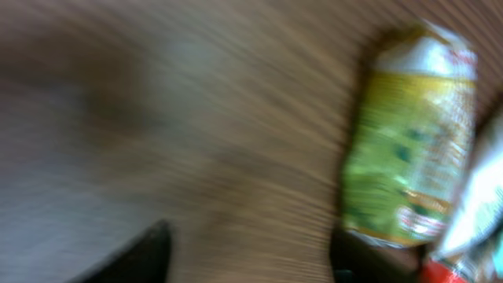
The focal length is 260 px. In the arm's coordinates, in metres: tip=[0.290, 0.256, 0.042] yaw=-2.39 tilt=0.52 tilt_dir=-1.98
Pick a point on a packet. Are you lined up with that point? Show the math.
Packet: pixel (404, 166)
Where the gripper would land: (206, 185)
Gap right in the image: about 0.113 m
Gap up in the image: about 0.005 m
Image right, in the arm's axes = (cos(yaw), sin(yaw)) = (cos(-2.39), sin(-2.39)) = (-0.731, -0.683)
Image up, in the arm's axes = (-sin(yaw), cos(yaw)) = (0.683, -0.731)
Move = gap right * image right + gap up * image up = 0.113 * (-0.731, -0.683) + 0.005 * (0.683, -0.731) = (-0.079, -0.081) m
Goal = tip + move = (0.290, 0.256) + (-0.079, -0.081) = (0.211, 0.175) m
Distance to move = sqrt((-0.079)^2 + (-0.081)^2) = 0.113 m
Lined up (within 0.02 m)? 0.113 >= 0.02, so no
